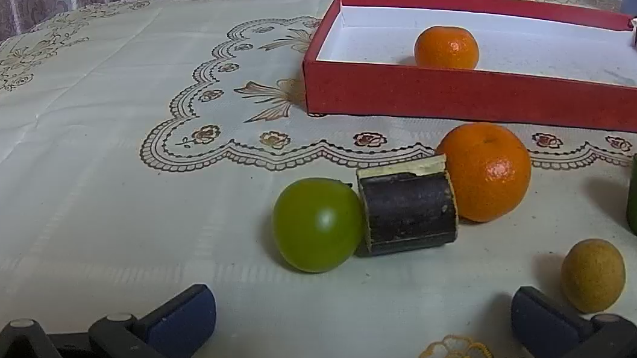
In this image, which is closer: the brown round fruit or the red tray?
brown round fruit
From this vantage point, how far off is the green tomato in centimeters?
15.0
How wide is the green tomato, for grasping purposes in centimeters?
3.2
